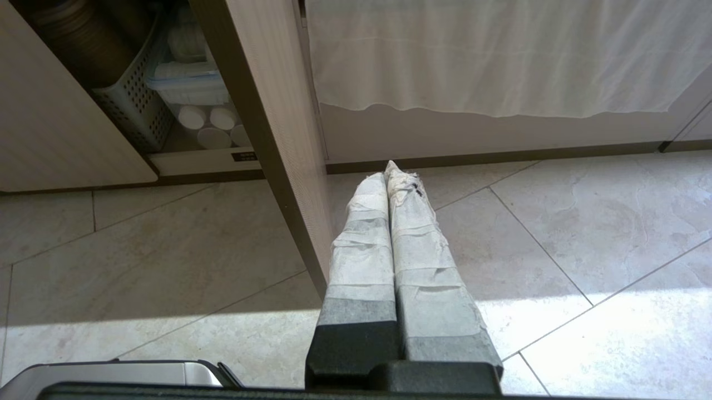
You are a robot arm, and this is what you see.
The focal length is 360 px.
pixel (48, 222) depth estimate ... 0.903 m
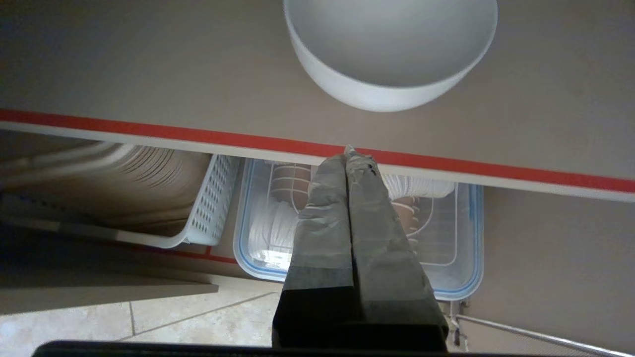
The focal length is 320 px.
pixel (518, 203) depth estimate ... 0.352 m
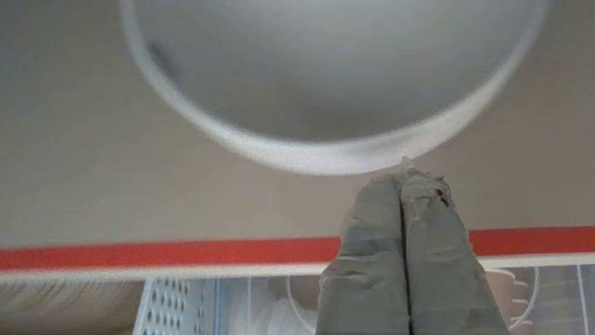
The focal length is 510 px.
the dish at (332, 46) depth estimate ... 0.198 m
